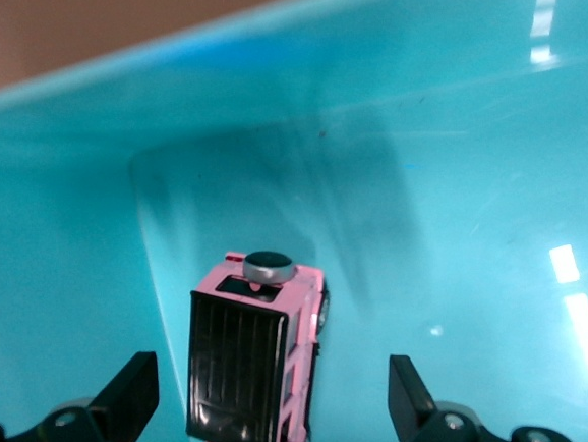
Prompt: Given the spot at pixel 363,424 and the pink jeep toy located at 254,365, return the one farther from the camera.
(A) the pink jeep toy located at 254,365 (B) the spot at pixel 363,424
Response: B

Prompt: Which is at a greater distance from the camera, the spot at pixel 70,119 or the spot at pixel 379,20?
(A) the spot at pixel 70,119 (B) the spot at pixel 379,20
Response: A

Prompt: Could you estimate how far the spot at pixel 366,381 is from the camera?
(A) 463mm (B) 215mm
Response: B

Prompt: Taking depth into account, what's the distance between the pink jeep toy located at 254,365 and the spot at pixel 86,37?
(A) 202mm (B) 378mm (C) 707mm (D) 1323mm
Response: A

Prompt: depth of the spot at pixel 86,37
(A) 224mm (B) 105mm (C) 153mm (D) 72mm
Response: A

